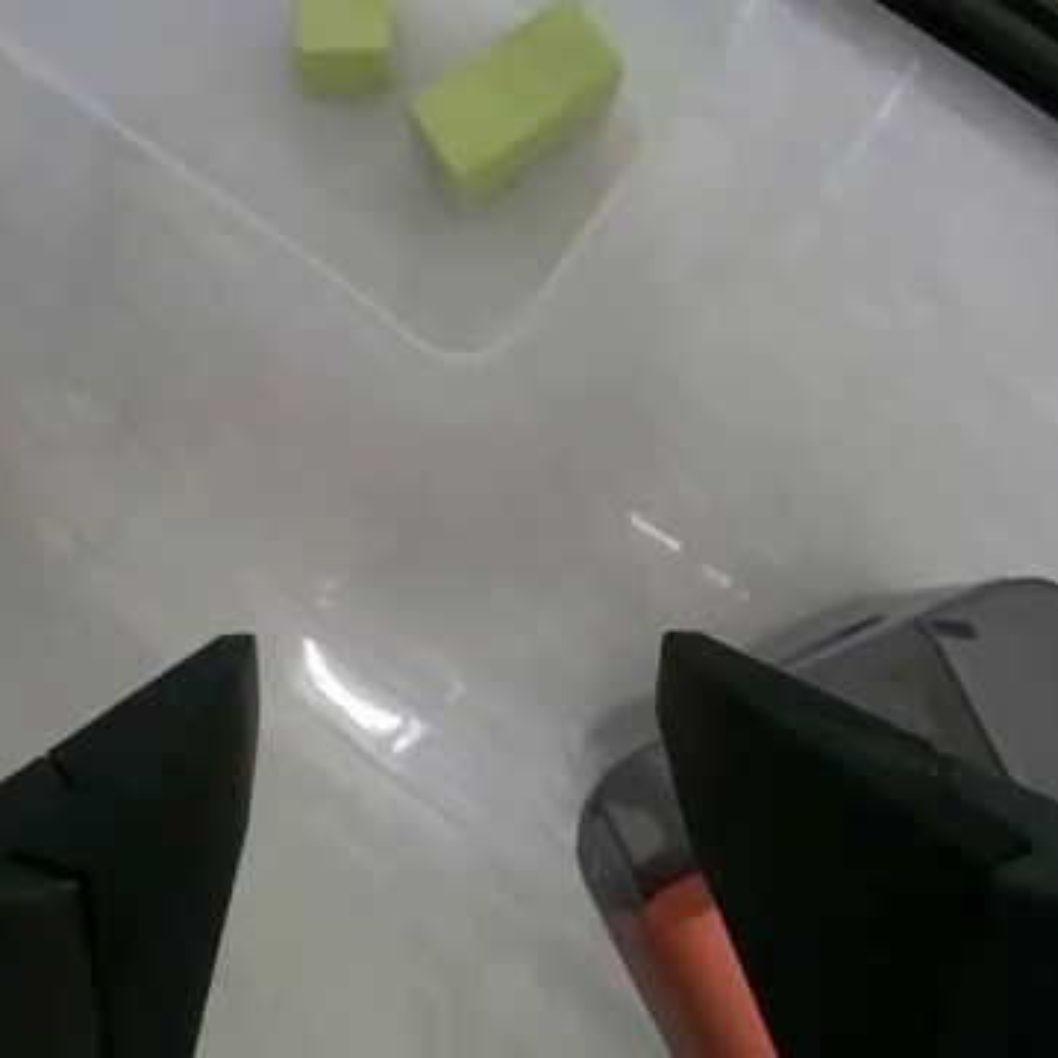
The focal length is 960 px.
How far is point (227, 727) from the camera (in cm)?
9.0
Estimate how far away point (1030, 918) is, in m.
0.055
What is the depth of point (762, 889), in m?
0.085
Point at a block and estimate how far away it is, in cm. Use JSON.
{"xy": [498, 116], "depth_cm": 28.7}
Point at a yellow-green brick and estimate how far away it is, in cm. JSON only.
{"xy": [354, 60], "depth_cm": 29.9}
